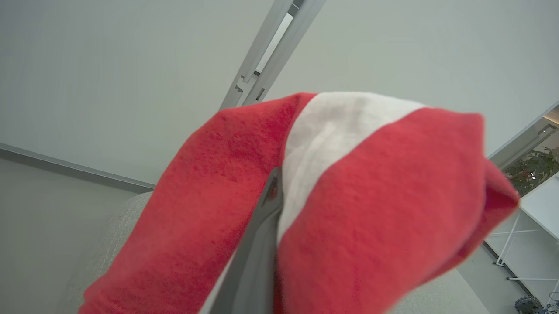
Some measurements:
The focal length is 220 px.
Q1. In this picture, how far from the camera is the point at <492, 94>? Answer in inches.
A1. 26 in

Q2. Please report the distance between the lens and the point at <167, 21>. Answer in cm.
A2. 41 cm

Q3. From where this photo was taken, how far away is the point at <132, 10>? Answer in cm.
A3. 38 cm

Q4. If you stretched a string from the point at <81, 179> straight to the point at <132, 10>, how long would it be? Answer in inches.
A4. 19 in

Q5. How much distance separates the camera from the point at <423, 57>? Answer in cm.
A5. 54 cm

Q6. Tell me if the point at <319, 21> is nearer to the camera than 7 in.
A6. no

